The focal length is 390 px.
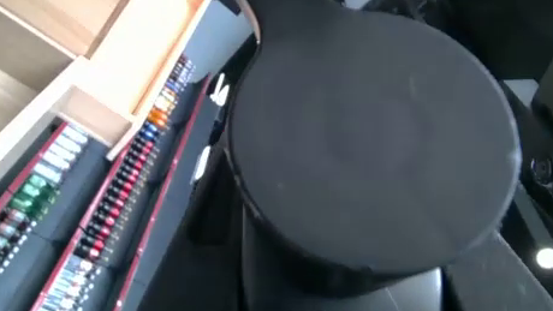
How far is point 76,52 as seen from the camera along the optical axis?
892 mm

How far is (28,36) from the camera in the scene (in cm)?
86.5

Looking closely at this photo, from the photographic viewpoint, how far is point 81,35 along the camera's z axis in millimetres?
869

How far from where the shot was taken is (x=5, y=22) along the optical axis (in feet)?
2.77

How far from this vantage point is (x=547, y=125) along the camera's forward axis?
22.9 cm

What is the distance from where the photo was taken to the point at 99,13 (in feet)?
2.76

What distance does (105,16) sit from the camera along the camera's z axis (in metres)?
0.84

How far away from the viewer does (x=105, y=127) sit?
1.02 m
